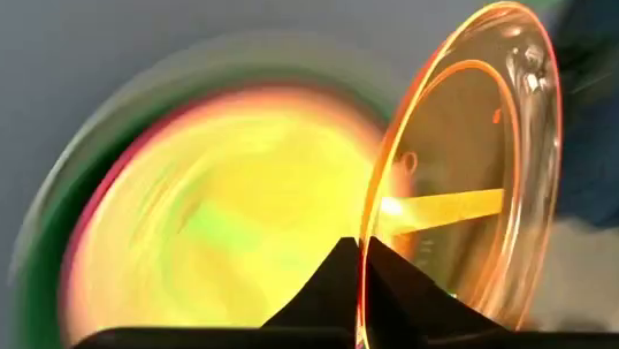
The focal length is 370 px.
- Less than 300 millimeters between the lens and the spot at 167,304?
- Yep.
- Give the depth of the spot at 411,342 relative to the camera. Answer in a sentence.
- It's 60 millimeters away.
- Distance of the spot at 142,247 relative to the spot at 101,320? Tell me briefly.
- About 41 millimeters.
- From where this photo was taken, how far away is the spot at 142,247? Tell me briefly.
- Around 186 millimeters.
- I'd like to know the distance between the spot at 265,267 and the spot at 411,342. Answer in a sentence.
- It comes to 180 millimeters.
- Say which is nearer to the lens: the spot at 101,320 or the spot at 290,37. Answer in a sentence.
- The spot at 101,320 sits closer.
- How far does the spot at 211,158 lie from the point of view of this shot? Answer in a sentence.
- It's about 196 millimeters away.
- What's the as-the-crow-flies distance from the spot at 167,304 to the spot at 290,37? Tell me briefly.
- Looks like 170 millimeters.
